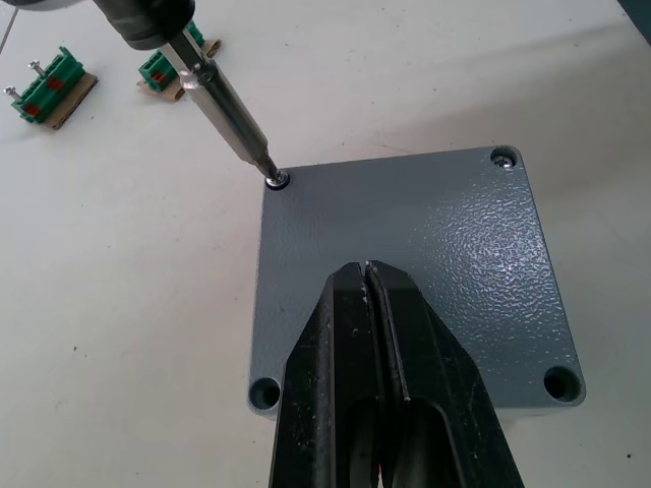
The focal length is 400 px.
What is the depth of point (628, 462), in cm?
12.0
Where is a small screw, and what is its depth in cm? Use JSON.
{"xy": [35, 65], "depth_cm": 24.9}
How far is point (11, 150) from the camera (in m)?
0.24
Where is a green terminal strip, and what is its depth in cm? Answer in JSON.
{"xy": [37, 102], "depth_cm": 23.5}
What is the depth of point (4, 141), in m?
0.25
